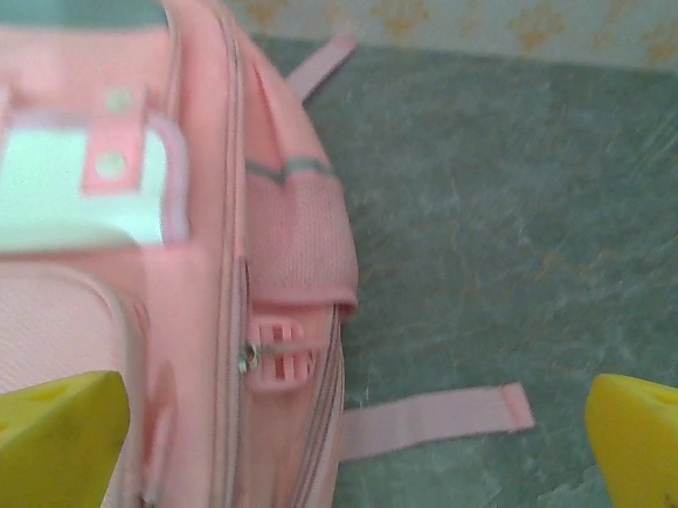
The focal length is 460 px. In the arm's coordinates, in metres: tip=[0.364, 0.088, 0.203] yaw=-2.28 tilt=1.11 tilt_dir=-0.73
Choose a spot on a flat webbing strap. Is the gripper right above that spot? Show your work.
Flat webbing strap: at (429, 416)
Going straight down, the gripper lands at: (340, 503)
Error right in the image: about 0.051 m
Error up in the image: about 0.045 m
Image right, in the arm's axes = (cos(yaw), sin(yaw)) = (cos(-2.28), sin(-2.28)) = (-0.651, -0.759)
Image up, in the arm's axes = (-sin(yaw), cos(yaw)) = (0.759, -0.651)
Move = error right * image right + error up * image up = 0.051 * (-0.651, -0.759) + 0.045 * (0.759, -0.651) = (0.001, -0.068) m
Target = tip + move = (0.364, 0.088) + (0.001, -0.068) = (0.365, 0.020) m
Length of the move = sqrt(0.001^2 + (-0.068)^2) = 0.068 m
Lined up (within 0.02 m)? 0.068 >= 0.02, so no
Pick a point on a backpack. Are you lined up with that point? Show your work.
Backpack: at (213, 239)
Going straight down, the gripper lands at: (340, 503)
Error right in the image: about -0.063 m
Error up in the image: about 0.091 m
Image right, in the arm's axes = (cos(yaw), sin(yaw)) = (cos(-2.28), sin(-2.28)) = (-0.651, -0.759)
Image up, in the arm's axes = (-sin(yaw), cos(yaw)) = (0.759, -0.651)
Move = error right * image right + error up * image up = -0.063 * (-0.651, -0.759) + 0.091 * (0.759, -0.651) = (0.110, -0.011) m
Target = tip + move = (0.364, 0.088) + (0.110, -0.011) = (0.474, 0.077) m
Length of the move = sqrt(0.110^2 + (-0.011)^2) = 0.111 m
Lined up (within 0.02 m)? 0.111 >= 0.02, so no
